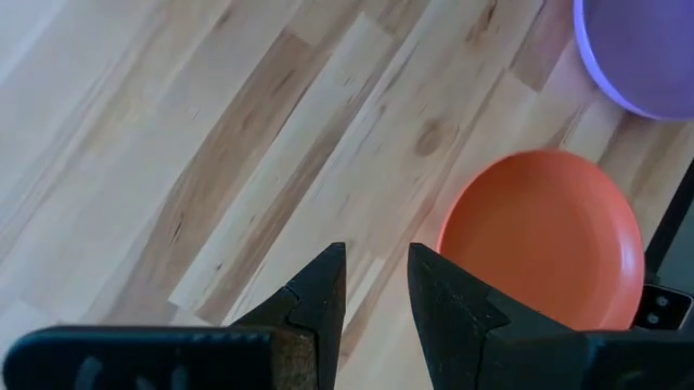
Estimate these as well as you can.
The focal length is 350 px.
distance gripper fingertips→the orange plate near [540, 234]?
Roughly 27.0 centimetres.
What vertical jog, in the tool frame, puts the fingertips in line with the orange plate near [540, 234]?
Down 8.6 centimetres.
